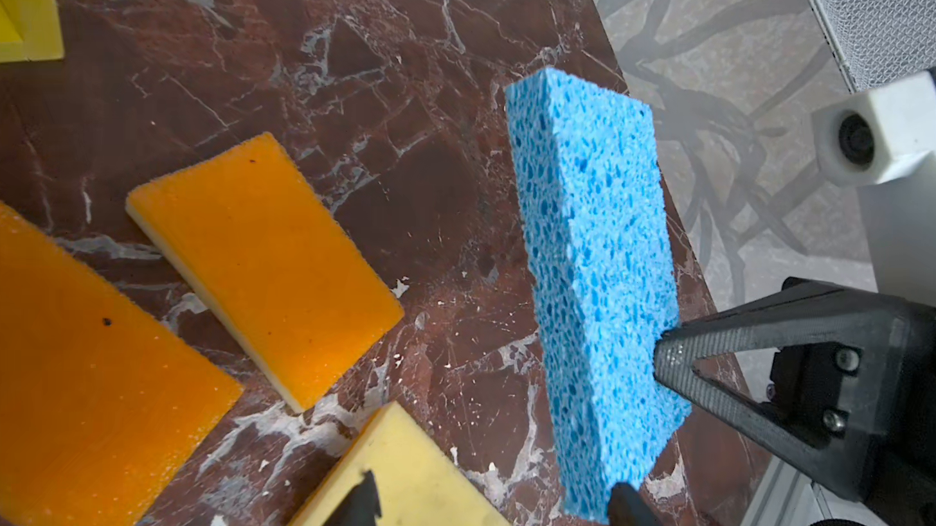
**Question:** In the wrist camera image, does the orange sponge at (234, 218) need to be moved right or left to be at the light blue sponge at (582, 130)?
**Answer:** right

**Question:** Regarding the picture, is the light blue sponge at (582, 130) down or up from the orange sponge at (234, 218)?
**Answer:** up

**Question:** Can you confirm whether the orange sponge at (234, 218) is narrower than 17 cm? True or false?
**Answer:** true

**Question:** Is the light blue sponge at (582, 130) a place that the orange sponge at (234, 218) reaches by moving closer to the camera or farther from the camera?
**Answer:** closer

